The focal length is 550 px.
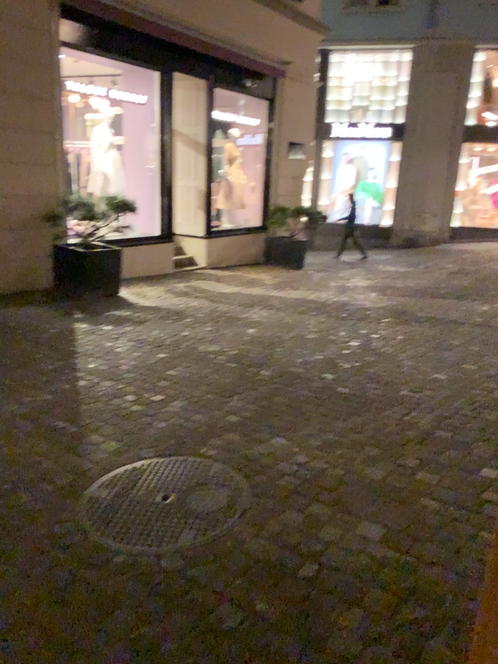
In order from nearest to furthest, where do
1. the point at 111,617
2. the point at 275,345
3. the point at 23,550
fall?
the point at 111,617 < the point at 23,550 < the point at 275,345

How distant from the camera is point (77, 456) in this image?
8.44 ft

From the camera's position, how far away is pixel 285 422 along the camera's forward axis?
118 inches

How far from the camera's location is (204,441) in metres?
2.75

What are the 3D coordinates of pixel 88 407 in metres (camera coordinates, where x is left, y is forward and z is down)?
(0.92, 3.15, 0.48)

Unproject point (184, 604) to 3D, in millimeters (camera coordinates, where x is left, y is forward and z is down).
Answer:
(195, 1673, 856)

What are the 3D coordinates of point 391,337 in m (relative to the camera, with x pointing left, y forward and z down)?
(-1.24, 4.70, 0.11)

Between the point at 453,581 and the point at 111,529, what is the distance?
3.97 feet

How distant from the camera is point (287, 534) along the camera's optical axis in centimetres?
200

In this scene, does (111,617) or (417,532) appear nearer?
(111,617)

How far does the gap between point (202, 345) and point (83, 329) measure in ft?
3.68

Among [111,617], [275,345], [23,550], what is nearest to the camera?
[111,617]

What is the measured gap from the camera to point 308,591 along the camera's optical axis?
5.66ft

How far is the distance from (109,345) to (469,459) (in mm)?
2792

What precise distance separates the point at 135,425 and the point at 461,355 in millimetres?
2662

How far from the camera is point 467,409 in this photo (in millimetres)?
3238

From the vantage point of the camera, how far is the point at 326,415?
10.2ft

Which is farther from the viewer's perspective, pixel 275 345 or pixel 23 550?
pixel 275 345

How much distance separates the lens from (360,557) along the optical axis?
1.87 metres

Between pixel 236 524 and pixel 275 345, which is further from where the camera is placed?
pixel 275 345

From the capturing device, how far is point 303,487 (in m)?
2.31

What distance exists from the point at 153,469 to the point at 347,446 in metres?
0.96

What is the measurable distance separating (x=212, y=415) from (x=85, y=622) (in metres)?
1.53
